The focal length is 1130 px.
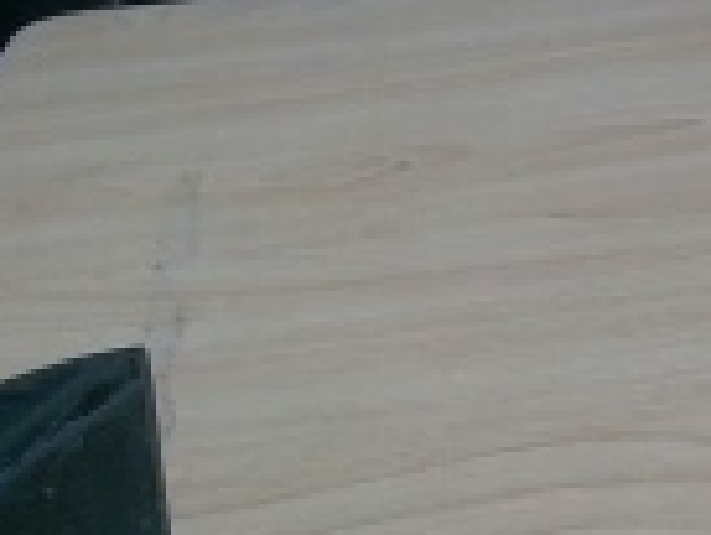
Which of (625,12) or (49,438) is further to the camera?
(625,12)

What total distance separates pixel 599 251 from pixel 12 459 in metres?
0.220

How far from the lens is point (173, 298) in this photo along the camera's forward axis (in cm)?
29.1

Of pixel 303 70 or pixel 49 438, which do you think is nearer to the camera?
pixel 49 438

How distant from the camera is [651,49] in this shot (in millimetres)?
406

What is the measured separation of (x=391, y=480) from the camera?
0.216m

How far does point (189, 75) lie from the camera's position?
0.438m

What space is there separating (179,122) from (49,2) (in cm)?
114.2

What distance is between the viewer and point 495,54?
0.421 m

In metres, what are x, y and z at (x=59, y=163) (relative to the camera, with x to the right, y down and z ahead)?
(-0.087, -0.031, 0.376)

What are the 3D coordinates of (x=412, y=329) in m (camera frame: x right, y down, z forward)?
(0.014, 0.014, 0.262)

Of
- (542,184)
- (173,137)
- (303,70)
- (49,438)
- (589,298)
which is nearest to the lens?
(49,438)

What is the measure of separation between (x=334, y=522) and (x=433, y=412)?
3.5 cm

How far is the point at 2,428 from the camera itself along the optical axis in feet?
0.267

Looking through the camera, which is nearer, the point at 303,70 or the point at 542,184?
the point at 542,184

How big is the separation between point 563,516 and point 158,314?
0.409 feet

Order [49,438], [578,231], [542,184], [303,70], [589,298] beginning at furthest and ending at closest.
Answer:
[303,70]
[542,184]
[578,231]
[589,298]
[49,438]

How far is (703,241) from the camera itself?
0.279 meters

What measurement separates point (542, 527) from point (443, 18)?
1.001 ft

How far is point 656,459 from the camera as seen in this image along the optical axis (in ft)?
0.681

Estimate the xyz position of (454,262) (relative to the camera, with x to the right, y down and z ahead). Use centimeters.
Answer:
(2.5, -0.1, 28.7)

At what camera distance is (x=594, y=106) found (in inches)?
14.43

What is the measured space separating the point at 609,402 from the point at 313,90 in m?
0.214
